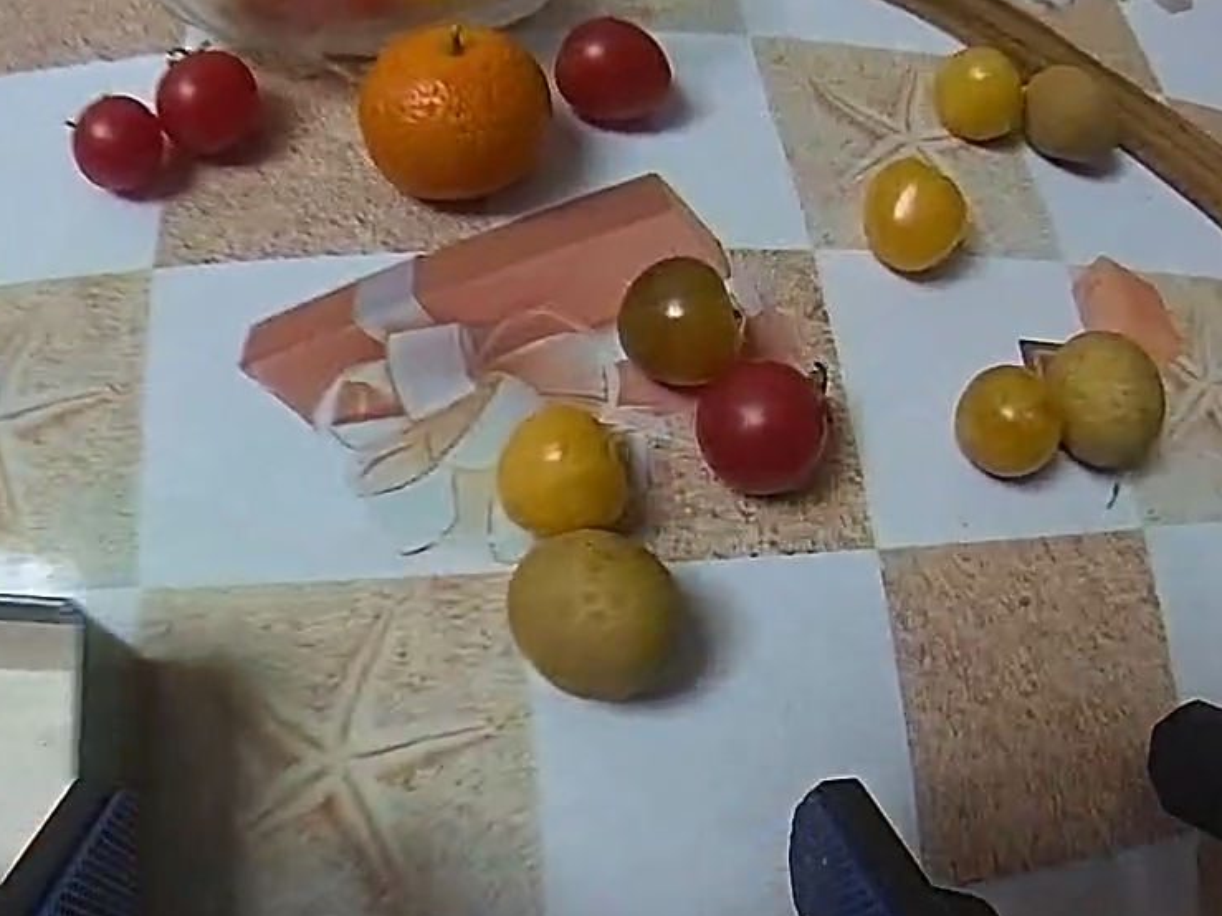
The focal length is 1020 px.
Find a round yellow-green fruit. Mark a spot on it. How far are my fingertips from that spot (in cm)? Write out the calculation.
Where the fingertips would meet: pixel (464, 785), depth: about 13.1 cm
Round yellow-green fruit: pixel (599, 610), depth: about 15.0 cm
Forward = object depth - fingertip depth = 15.0 - 13.1 = 1.9 cm
Right of the fingertips: about 2.0 cm
Down from the fingertips: about -2.1 cm
Straight-line distance = sqrt(forward^2 + right^2 + down^2) = sqrt(1.9^2 + 2.0^2 + (-2.1)^2) = 3.5 cm
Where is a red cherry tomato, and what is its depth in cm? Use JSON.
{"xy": [617, 73], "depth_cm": 19.2}
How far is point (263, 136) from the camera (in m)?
0.204
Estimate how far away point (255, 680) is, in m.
0.166
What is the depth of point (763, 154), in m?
0.205
